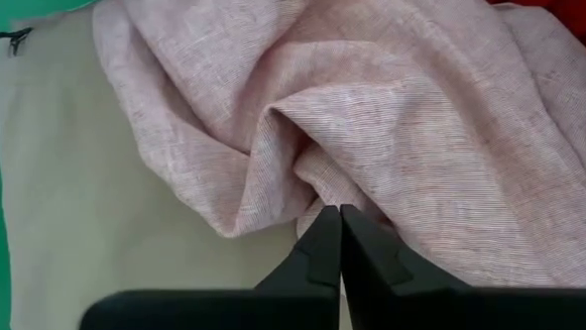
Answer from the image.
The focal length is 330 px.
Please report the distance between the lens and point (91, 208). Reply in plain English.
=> It's roughly 213 millimeters from the lens.
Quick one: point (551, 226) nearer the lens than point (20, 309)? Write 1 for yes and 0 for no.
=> 1
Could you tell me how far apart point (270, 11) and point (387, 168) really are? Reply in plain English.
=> 115 millimeters or so.
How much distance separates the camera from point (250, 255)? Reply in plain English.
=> Around 213 millimeters.
